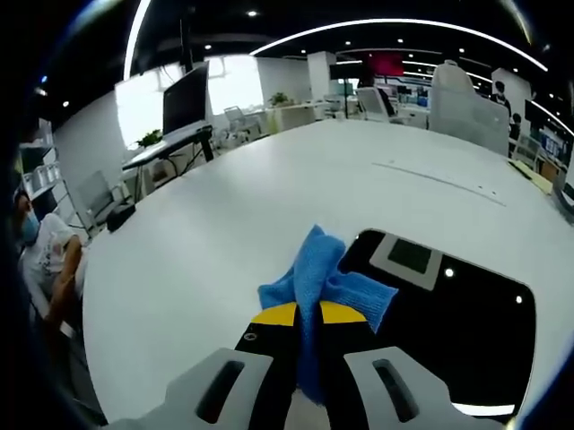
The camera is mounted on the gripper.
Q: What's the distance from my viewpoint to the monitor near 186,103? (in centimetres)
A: The camera sees the monitor near 186,103 at a depth of 49.9 cm.
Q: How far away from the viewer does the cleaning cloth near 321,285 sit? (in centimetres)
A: Measured from the camera, the cleaning cloth near 321,285 is 11.4 cm away.
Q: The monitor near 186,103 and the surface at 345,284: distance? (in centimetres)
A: The straight-line distance between the monitor near 186,103 and the surface at 345,284 is 74.5 cm.
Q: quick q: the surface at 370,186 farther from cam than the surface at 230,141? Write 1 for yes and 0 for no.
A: 0
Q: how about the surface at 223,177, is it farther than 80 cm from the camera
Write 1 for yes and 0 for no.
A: 0
